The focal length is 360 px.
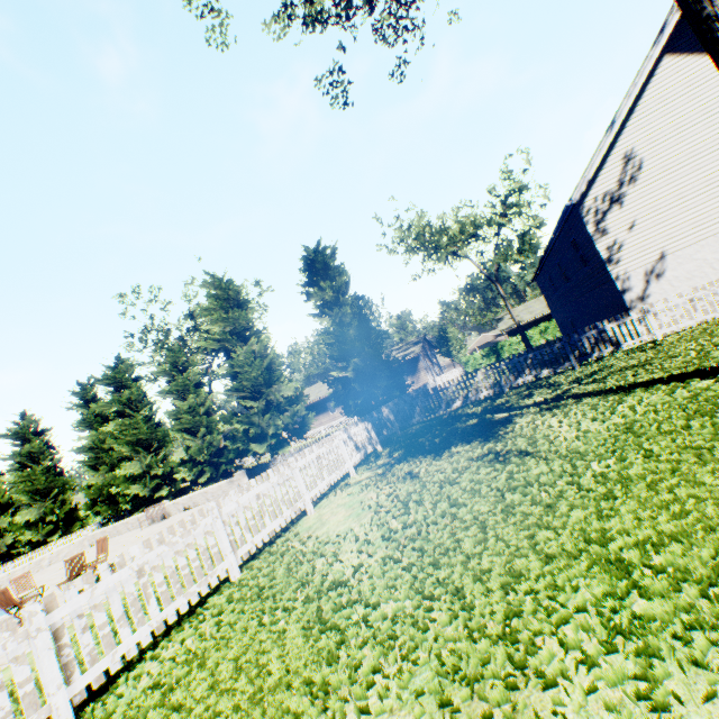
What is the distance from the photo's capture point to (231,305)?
23719 millimetres

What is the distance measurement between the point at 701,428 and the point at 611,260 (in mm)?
11738

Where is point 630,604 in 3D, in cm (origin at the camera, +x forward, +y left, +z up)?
(255, -192, -174)

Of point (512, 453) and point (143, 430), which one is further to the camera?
point (143, 430)

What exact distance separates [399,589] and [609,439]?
392 cm

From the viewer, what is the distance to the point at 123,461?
26.5 meters

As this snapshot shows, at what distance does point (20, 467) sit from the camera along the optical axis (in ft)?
96.8

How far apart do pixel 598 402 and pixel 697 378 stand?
5.48ft

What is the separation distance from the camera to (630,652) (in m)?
2.16

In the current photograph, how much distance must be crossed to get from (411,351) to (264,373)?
71.5ft

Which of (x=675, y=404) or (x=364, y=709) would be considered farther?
(x=675, y=404)

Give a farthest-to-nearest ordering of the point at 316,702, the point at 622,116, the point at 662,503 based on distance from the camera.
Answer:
the point at 622,116
the point at 662,503
the point at 316,702

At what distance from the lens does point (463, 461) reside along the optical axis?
7.54 metres

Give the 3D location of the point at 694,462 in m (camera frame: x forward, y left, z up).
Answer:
(3.88, -3.62, -1.11)

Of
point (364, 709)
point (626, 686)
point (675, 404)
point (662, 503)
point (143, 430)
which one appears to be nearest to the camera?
point (626, 686)

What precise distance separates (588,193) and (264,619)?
55.9ft

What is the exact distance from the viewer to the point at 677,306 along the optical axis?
12141mm

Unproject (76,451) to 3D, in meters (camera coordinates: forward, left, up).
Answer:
(26.95, 21.18, -6.86)

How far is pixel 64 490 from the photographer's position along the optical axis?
1177 inches

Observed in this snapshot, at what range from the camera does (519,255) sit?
114 feet

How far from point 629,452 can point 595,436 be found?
3.62 ft

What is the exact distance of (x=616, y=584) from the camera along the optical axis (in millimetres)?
2729

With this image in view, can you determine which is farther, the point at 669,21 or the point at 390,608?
the point at 669,21
